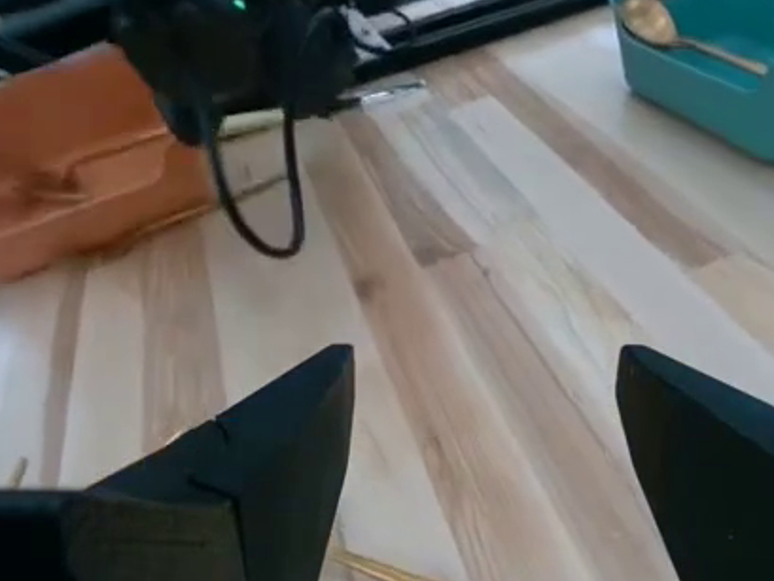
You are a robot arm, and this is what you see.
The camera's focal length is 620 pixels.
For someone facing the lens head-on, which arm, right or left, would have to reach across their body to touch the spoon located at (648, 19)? right
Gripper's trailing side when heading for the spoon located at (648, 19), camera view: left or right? left
